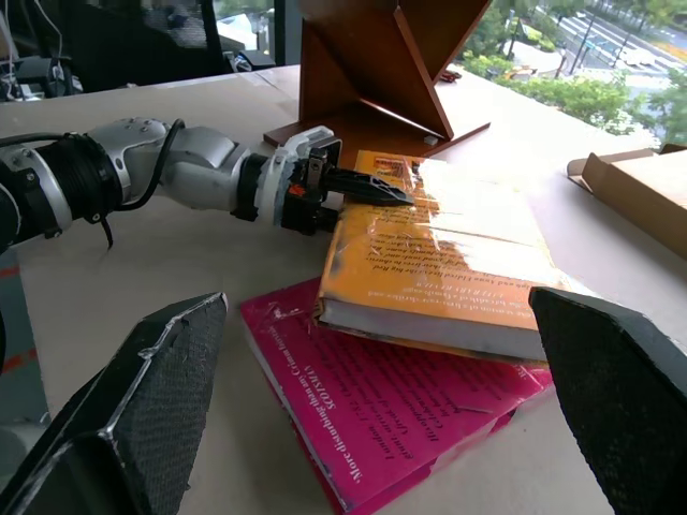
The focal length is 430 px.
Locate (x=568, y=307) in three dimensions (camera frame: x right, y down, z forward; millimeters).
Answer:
(47, 10, 86)

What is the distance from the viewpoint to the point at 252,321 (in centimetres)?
26.6

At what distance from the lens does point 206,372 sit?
0.289ft

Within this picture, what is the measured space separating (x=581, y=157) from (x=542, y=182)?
11.1cm

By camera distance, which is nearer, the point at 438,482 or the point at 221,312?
the point at 221,312

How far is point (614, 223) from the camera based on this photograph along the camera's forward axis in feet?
1.477

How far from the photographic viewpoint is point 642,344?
0.219 ft

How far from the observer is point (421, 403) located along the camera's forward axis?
8.81 inches

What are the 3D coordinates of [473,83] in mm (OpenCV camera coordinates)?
(245, -315, 758)

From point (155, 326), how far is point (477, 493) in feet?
0.706

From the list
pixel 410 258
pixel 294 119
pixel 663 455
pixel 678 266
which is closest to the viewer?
pixel 663 455

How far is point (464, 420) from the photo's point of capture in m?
0.219

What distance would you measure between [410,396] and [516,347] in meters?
0.063

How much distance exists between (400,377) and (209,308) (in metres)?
0.168

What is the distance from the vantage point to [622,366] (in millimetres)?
69

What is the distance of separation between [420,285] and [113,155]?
24.1 cm

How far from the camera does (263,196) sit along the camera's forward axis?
0.321m

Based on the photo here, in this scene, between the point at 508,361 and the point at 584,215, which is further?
the point at 584,215

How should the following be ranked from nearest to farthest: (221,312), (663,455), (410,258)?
(663,455) → (221,312) → (410,258)

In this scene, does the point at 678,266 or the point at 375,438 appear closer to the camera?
the point at 375,438

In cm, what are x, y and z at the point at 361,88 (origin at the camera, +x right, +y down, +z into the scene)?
(3.1, -22.9, 57.1)

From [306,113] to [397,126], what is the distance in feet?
0.406

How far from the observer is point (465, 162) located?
1.727 ft
